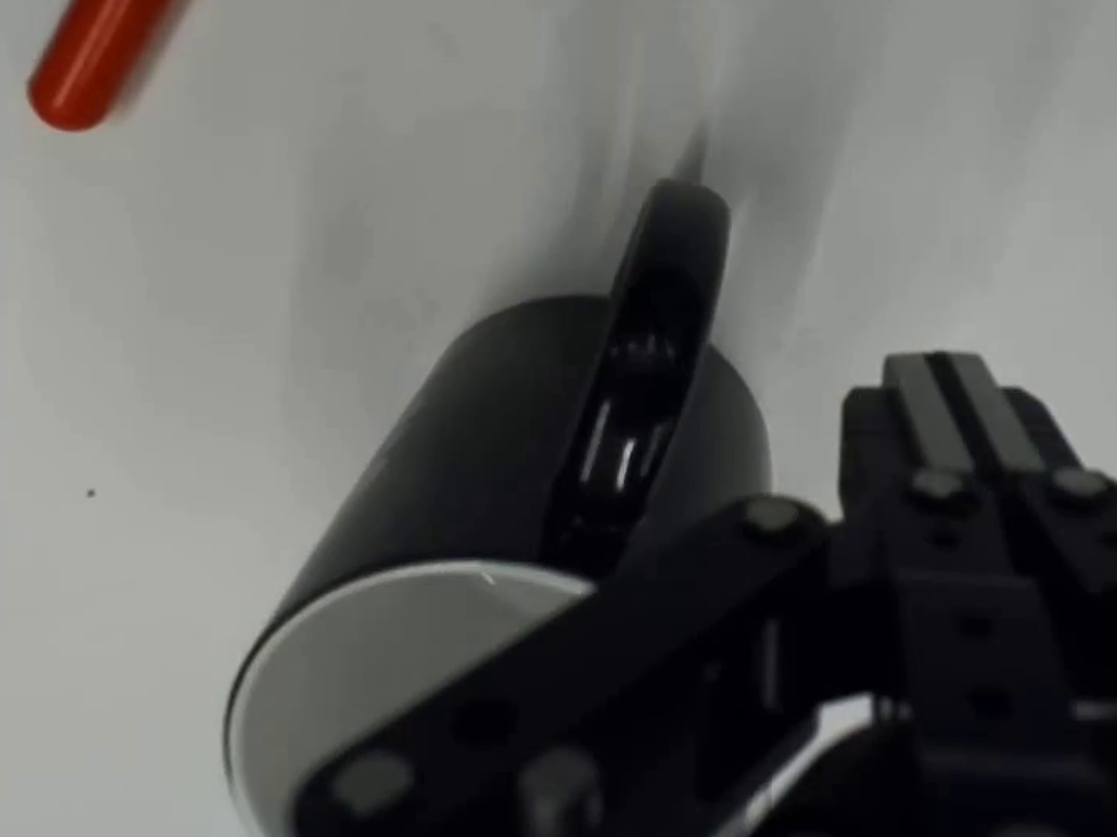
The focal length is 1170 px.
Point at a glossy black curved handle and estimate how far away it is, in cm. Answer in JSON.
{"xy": [632, 354], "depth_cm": 17.4}
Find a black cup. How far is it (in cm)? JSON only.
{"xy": [575, 441], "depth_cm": 17.3}
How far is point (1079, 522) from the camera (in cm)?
12.4
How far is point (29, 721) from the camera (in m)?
0.305
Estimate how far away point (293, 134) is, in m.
0.243
